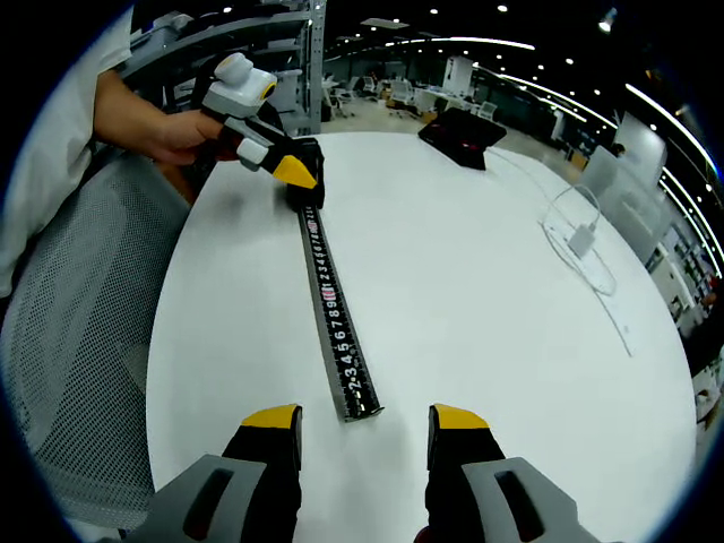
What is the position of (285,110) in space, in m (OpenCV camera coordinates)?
(-0.409, -0.920, 0.930)

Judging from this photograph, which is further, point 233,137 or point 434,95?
point 434,95

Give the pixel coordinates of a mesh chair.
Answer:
(68, 373)

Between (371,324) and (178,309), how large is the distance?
0.633ft

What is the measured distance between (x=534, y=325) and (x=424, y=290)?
13.3cm

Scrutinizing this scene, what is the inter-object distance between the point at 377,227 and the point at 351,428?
21.6 cm

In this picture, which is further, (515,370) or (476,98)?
(476,98)

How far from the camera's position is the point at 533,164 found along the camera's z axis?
0.64 metres

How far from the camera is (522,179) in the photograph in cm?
48.4

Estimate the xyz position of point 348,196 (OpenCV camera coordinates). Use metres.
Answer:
(-0.023, -0.130, 0.319)

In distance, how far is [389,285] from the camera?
22.5 centimetres

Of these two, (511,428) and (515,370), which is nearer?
(511,428)

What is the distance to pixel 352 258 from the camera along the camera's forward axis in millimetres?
243

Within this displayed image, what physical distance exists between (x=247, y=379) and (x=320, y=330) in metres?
0.07

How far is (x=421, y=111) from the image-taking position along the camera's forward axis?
10.570 feet

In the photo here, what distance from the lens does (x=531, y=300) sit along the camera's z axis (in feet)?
0.76

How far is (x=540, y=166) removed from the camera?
0.65 meters

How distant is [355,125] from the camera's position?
2705mm
